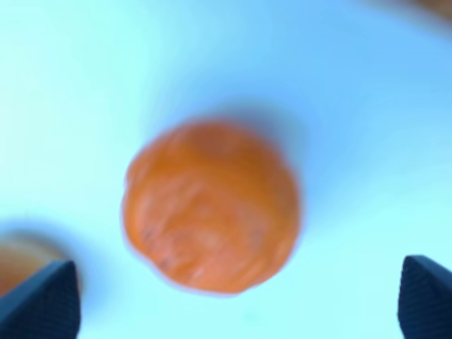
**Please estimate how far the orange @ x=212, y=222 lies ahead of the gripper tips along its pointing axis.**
2.3 in

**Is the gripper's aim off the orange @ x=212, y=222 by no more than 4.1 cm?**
yep

